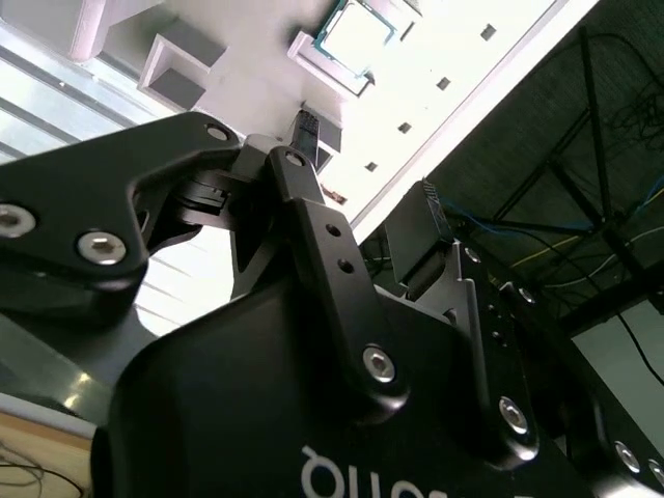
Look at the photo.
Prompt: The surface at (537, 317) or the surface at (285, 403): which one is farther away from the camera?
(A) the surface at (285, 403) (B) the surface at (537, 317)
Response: (B)

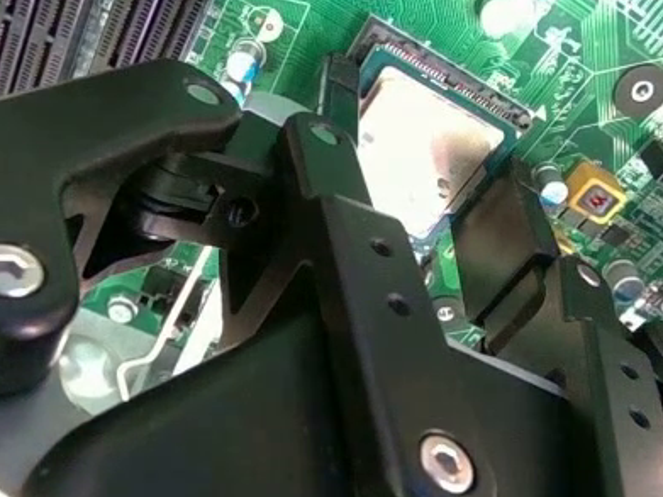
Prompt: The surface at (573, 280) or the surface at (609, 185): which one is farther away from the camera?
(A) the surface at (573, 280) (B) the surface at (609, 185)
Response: (B)

